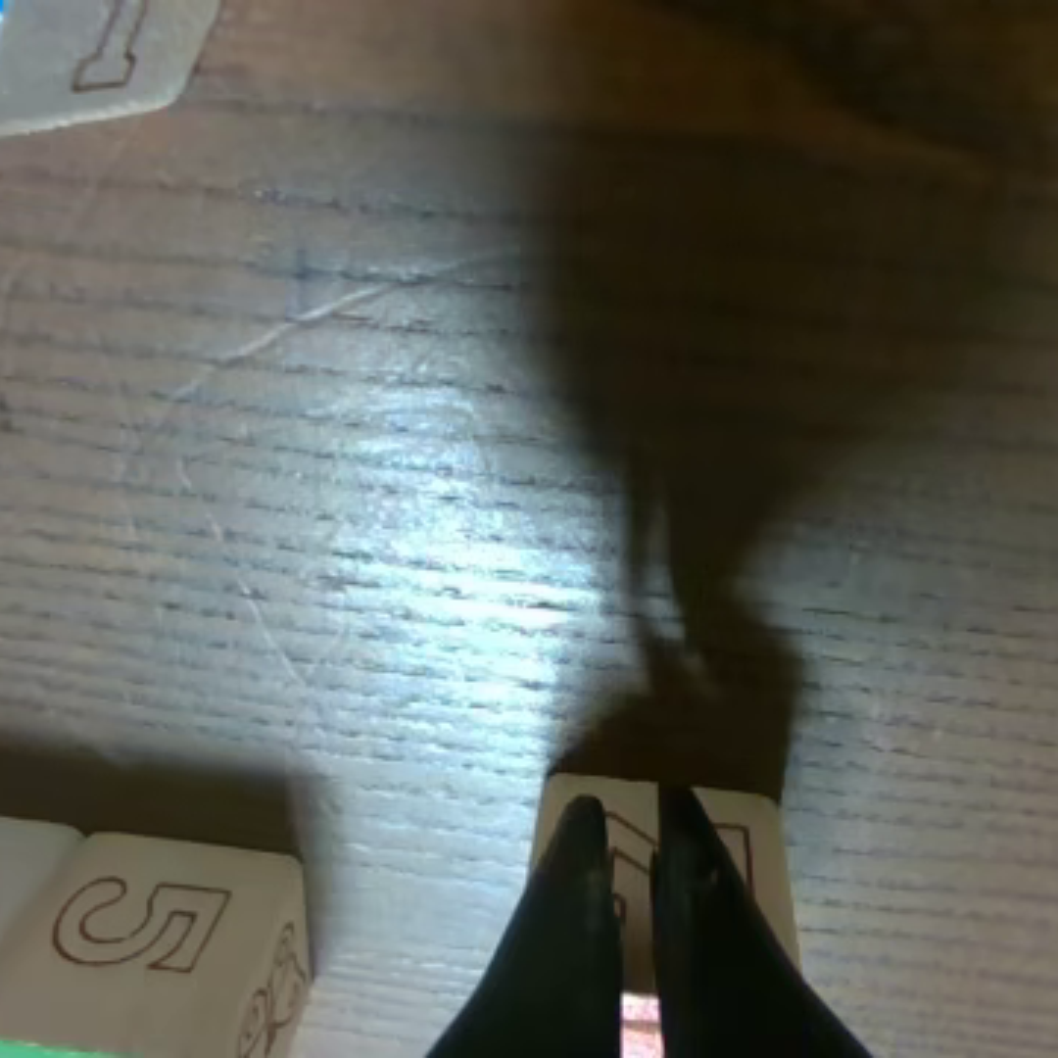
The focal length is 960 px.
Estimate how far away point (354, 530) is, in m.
0.10
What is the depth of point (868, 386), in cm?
9.4
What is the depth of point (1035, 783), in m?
0.12
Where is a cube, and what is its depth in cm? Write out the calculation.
Position in the image: (154, 968)
Edge pixels: (21, 932), (310, 968)
Apparent span = sqrt((310 - 21)^2 + (968 - 932)^2) = 291 px
Actual span ≈ 3.7 cm
Distance = focal length * actual span / apparent span = 960 * 3.7 / 291 = 12.2 cm
